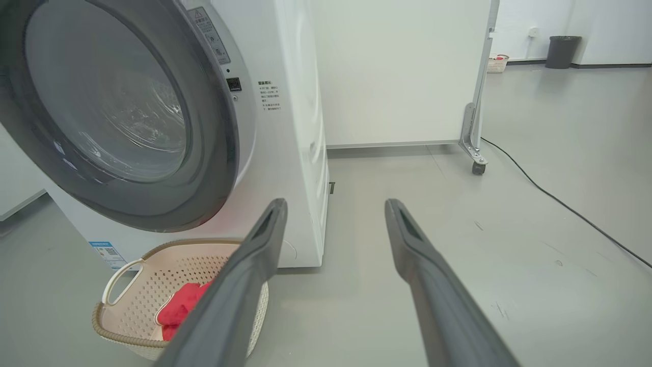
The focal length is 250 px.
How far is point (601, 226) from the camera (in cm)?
63.7
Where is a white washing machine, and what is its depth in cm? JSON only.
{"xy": [300, 128], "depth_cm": 41.6}
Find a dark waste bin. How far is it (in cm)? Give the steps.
Position in the image: (560, 51)
Edges: (548, 49), (574, 54)
Size in the image = √((574 − 548)² + (54 − 49)²) = 26 px
Physical size ≈ 23.7 cm
Depth = focal length × physical size ÷ size in the image = 250 × 23.7 ÷ 26 = 227.9 cm
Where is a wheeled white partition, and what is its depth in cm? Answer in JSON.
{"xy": [397, 72], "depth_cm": 87.4}
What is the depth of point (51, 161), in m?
0.425
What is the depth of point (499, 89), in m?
1.851
